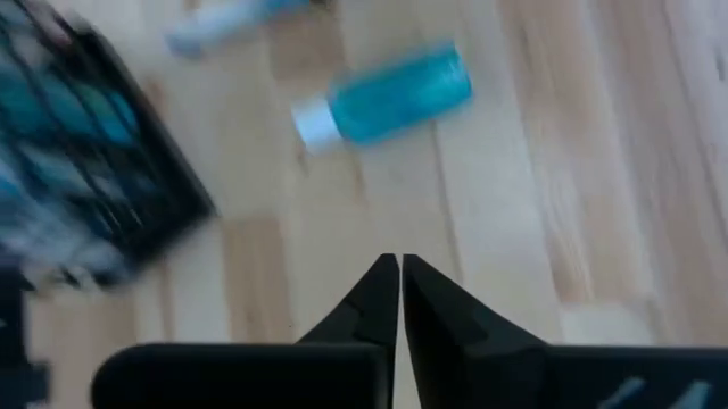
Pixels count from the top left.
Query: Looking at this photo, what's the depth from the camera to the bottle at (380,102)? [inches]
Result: Around 7 inches.
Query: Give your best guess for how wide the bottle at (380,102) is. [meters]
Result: 0.03 meters
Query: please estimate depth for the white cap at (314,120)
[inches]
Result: I'd estimate 8 inches.
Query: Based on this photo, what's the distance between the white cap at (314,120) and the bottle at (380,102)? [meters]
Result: I'd say 0.04 meters.
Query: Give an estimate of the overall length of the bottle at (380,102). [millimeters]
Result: Around 89 millimeters long.
